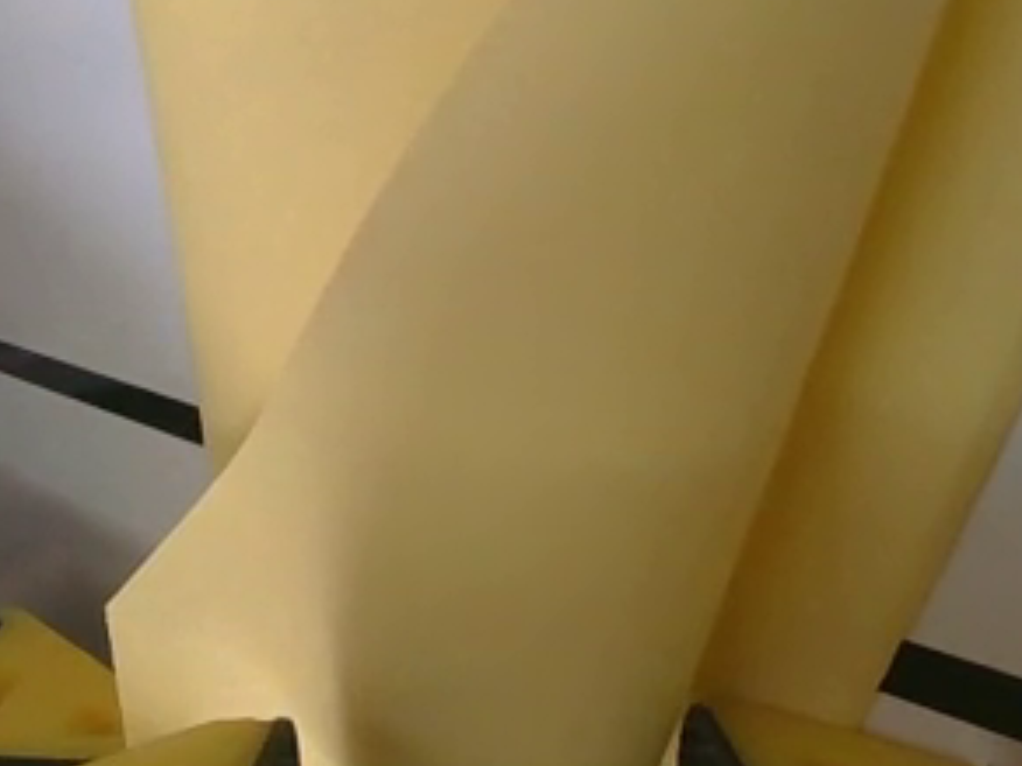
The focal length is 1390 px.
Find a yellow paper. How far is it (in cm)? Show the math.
Location: (460, 547)
Opposite edges: (353, 240), (790, 409)
Size in pixels = √((790 − 353)² + (409 − 240)²) = 469 px
Physical size ≈ 2.7 cm
Depth = focal length × physical size ÷ size in pixels = 1390 × 2.7 ÷ 469 = 8.0 cm
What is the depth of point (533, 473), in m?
0.081
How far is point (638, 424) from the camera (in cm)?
7.7
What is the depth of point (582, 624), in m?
0.083
